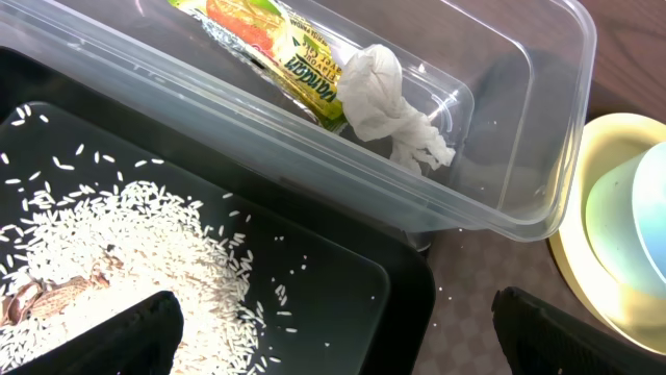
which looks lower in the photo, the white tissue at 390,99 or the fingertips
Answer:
The fingertips
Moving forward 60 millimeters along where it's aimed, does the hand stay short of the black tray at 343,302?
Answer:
Yes
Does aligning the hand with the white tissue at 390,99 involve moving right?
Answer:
Yes
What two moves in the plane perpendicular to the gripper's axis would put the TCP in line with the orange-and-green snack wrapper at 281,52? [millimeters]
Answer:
36 millimeters to the left and 54 millimeters up
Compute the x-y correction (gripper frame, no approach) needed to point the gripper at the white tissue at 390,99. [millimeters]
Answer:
33 millimeters to the right and 32 millimeters up
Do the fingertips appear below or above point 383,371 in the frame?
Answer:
Above
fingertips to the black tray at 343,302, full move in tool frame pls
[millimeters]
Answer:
6 millimeters to the right, 85 millimeters down and 88 millimeters forward
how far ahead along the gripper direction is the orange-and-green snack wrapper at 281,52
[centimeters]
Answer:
17.6 centimeters
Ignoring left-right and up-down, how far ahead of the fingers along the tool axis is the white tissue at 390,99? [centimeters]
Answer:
12.9 centimeters
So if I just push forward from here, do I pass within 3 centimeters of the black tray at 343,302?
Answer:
No
